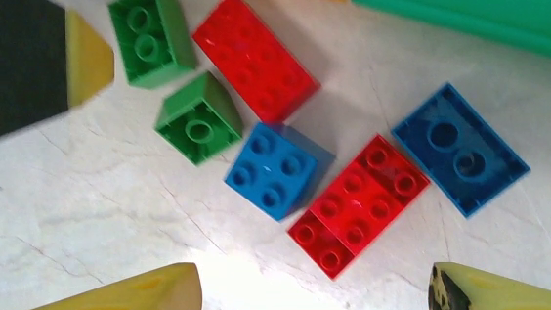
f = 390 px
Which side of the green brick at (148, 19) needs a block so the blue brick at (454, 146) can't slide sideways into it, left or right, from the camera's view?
Right

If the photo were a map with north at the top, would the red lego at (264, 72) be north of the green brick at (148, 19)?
No

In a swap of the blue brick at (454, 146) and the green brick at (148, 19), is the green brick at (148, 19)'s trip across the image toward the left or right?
Right

